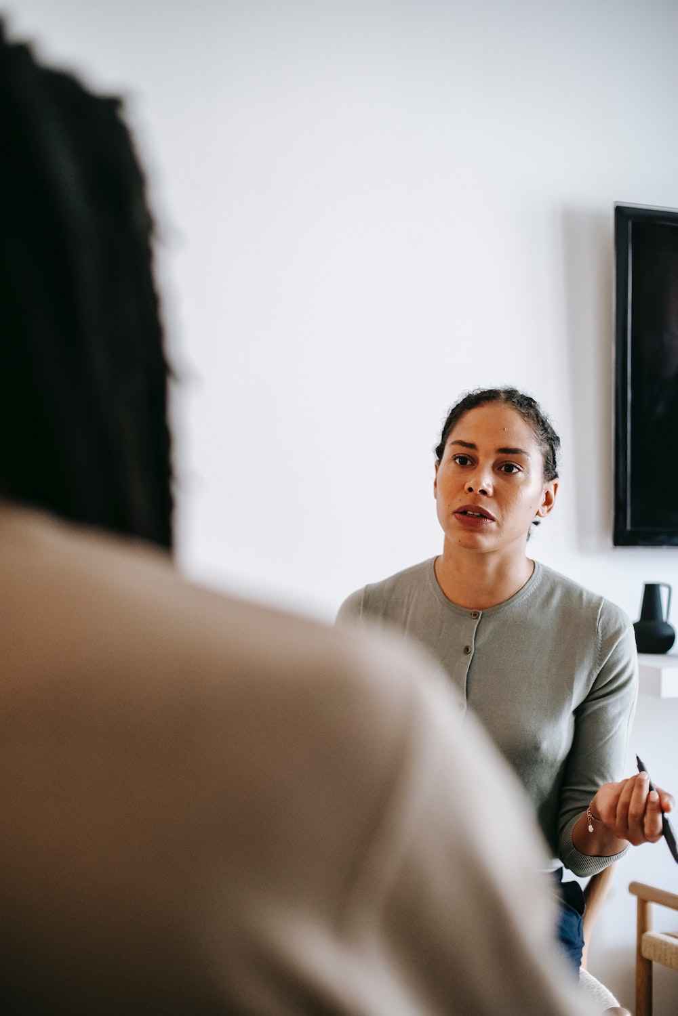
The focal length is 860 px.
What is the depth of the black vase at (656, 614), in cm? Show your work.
Opposite edges: (651, 583), (657, 654)
True size ≈ 17.9 cm
Size in pixels = √((657 - 651)² + (654 - 583)²) = 71 px
Distance = focal length × true size / size in pixels = 860 × 17.9 / 71 = 216.8 cm
